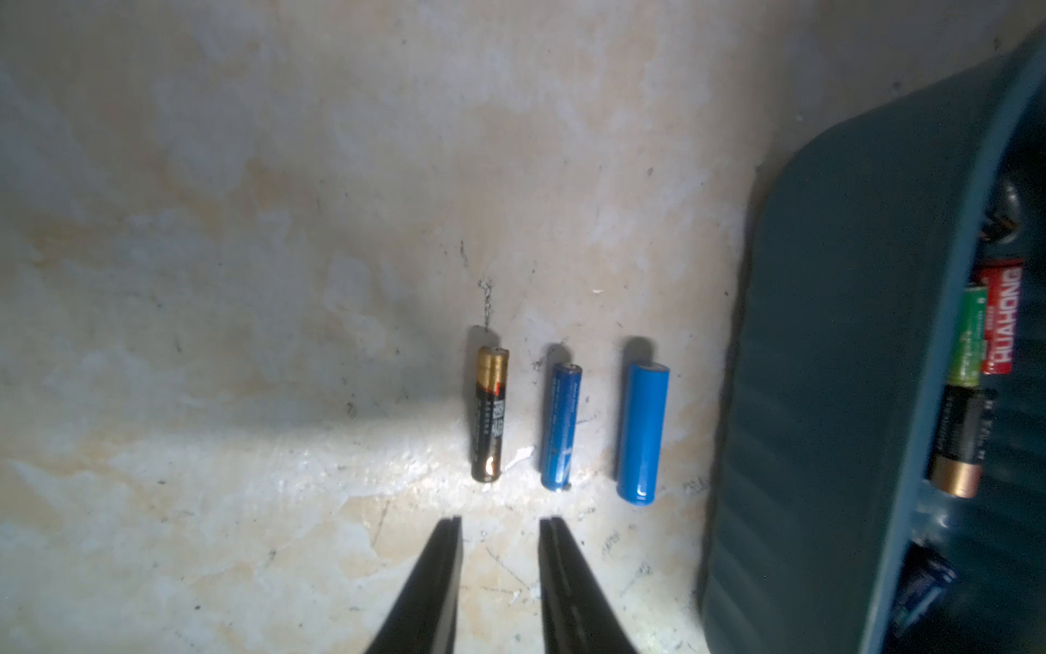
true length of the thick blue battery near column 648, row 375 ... 49 mm
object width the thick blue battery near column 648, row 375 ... 14 mm
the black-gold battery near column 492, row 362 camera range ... 118 mm
